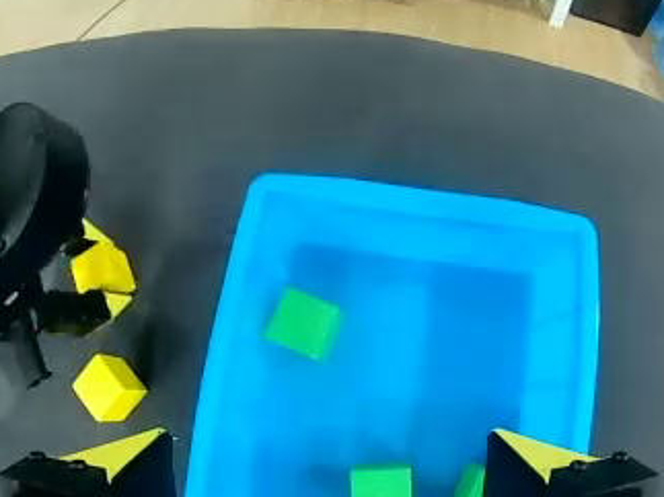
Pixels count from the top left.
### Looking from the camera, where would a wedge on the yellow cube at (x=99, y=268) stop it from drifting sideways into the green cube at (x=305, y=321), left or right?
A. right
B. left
A. right

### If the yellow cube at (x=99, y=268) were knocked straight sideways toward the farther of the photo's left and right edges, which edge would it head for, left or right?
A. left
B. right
B. right

